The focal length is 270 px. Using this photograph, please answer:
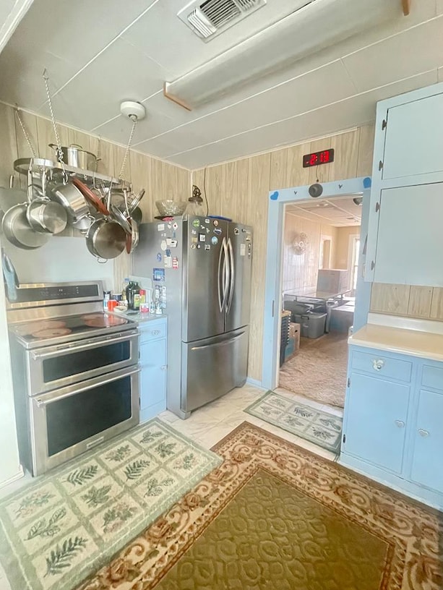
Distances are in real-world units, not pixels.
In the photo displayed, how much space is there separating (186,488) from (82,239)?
216cm

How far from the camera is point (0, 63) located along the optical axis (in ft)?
5.23

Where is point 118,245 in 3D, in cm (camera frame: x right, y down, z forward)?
(-88, -42, 231)

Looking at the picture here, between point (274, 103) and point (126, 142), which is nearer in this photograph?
point (274, 103)

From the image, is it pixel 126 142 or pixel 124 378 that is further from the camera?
pixel 126 142

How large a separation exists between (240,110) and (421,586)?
2.98 meters

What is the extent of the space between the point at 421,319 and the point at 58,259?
2.99 m

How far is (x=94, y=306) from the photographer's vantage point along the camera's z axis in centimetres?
254

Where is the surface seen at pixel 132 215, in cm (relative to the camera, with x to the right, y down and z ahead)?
(-89, -80, 272)

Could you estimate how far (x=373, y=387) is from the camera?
1.83 metres

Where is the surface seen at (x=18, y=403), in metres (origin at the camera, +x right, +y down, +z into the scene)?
(-1.39, 0.74, 1.85)

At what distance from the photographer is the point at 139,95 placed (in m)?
1.91

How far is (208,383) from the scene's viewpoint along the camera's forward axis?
2.68 meters

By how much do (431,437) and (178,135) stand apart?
2.99 meters

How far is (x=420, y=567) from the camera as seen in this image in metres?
1.34

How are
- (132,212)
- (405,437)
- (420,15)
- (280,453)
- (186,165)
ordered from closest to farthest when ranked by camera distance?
(420,15) → (405,437) → (280,453) → (132,212) → (186,165)

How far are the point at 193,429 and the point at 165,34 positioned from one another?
8.80ft

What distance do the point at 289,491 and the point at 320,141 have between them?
2860mm

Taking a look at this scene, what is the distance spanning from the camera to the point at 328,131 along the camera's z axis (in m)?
2.44

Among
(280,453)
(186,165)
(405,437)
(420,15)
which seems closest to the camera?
(420,15)

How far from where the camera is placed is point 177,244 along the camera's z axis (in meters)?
2.38

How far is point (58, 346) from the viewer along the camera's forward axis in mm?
1789
